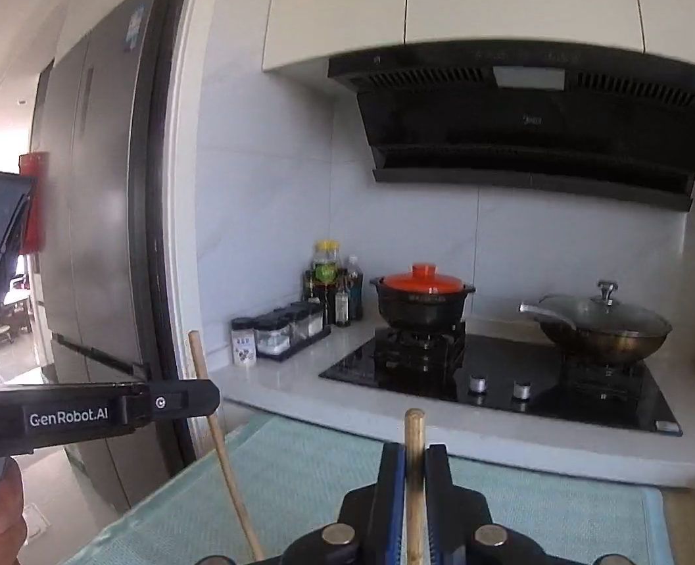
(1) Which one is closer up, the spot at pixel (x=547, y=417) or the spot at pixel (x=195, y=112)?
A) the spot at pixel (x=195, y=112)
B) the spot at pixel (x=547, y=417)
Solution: B
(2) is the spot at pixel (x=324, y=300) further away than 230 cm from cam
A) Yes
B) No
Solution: B
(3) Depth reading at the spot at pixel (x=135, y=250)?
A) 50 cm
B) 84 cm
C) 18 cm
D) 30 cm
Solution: B
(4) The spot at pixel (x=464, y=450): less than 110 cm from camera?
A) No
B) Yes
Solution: B
